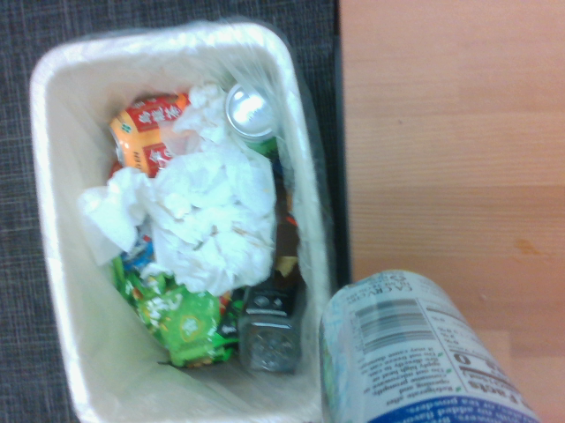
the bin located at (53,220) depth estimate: 43 centimetres.
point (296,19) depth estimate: 97 centimetres.
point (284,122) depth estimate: 42 centimetres.
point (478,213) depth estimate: 33 centimetres.
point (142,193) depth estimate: 48 centimetres.
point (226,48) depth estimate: 41 centimetres.
